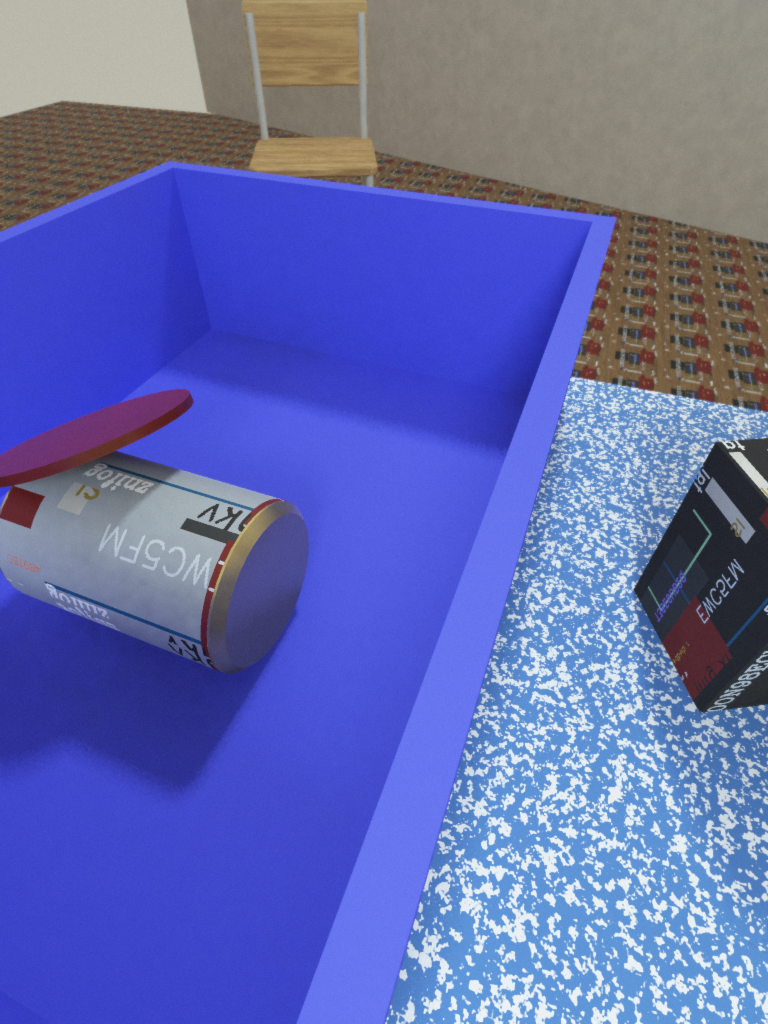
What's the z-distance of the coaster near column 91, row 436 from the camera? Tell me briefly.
213 mm from the camera.

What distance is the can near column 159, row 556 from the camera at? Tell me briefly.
The can near column 159, row 556 sits about 201 mm away.

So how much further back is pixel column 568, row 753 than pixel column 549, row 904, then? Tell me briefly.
About 35 mm.

